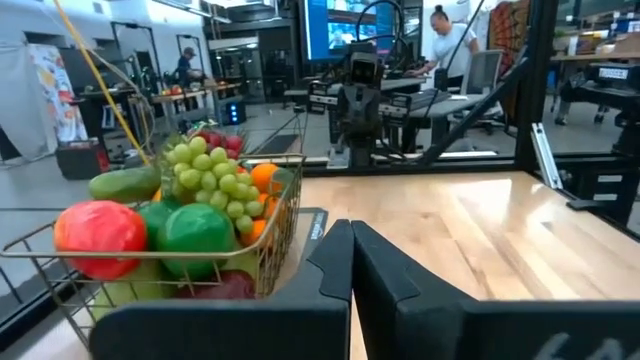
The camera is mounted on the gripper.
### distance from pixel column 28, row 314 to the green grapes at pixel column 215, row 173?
0.25 metres

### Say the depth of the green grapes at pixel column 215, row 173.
0.35 metres

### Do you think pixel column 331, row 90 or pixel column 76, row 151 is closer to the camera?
Pixel column 331, row 90

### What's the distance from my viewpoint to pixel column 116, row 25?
4.81 metres

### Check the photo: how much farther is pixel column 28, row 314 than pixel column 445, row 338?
0.30 metres

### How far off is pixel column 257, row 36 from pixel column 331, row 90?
5.46 metres

